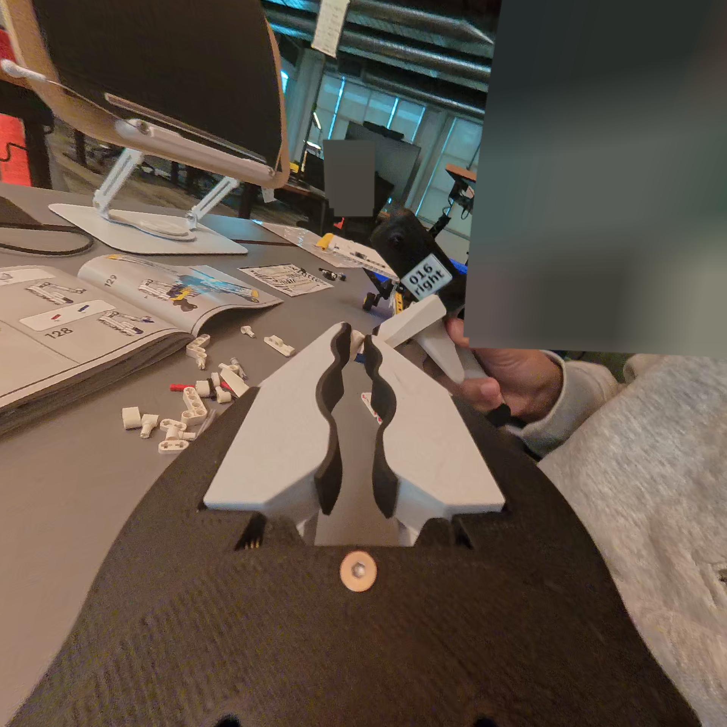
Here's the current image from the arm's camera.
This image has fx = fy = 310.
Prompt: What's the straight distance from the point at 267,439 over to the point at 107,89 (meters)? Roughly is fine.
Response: approximately 0.42m

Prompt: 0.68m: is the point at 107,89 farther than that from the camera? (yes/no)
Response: no

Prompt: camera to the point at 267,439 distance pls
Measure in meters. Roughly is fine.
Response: approximately 0.08m

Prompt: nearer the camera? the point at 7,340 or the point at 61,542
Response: the point at 61,542

